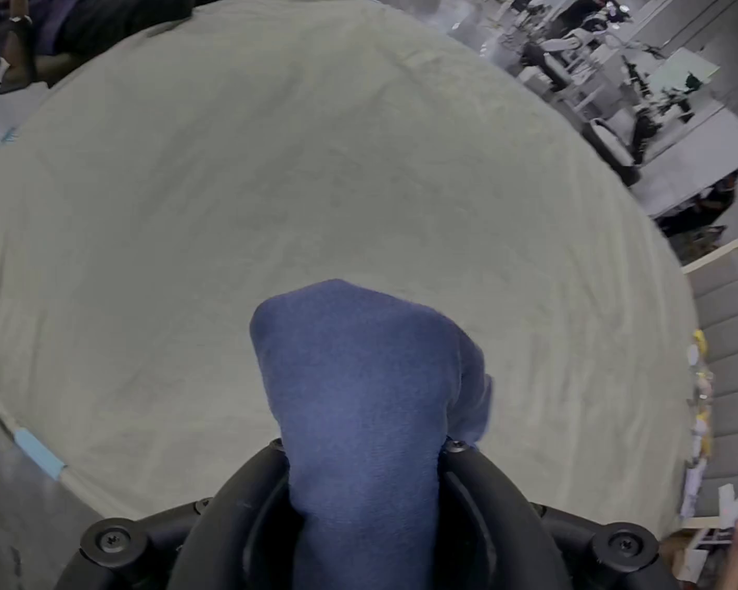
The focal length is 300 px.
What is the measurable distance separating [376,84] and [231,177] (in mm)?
303

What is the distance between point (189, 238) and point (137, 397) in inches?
5.47

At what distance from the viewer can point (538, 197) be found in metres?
0.436

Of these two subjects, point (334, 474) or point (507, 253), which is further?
point (507, 253)

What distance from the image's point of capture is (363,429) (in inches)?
3.07

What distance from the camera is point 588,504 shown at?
266mm

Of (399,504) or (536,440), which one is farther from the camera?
(536,440)

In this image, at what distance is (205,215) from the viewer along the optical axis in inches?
9.37

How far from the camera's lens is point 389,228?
0.299 m

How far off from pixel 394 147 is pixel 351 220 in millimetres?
141

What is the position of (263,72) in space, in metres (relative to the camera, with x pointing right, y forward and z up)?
(-0.154, 0.335, 0.324)

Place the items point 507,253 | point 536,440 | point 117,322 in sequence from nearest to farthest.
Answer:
point 117,322 < point 536,440 < point 507,253

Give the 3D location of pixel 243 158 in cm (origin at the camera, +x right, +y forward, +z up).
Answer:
(-13.2, 27.2, 14.3)

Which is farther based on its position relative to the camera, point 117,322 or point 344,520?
point 117,322

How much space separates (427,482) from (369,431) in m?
0.024

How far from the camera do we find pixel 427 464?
0.079 metres

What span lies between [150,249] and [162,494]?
0.200 metres

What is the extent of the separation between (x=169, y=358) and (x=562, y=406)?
0.418 metres

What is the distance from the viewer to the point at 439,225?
32.5cm

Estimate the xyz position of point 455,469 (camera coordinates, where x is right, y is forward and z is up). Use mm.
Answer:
(26, 79, -54)

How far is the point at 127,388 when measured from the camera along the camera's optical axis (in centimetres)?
16.9

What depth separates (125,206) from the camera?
8.36 inches

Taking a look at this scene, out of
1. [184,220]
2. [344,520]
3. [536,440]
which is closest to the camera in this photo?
[344,520]
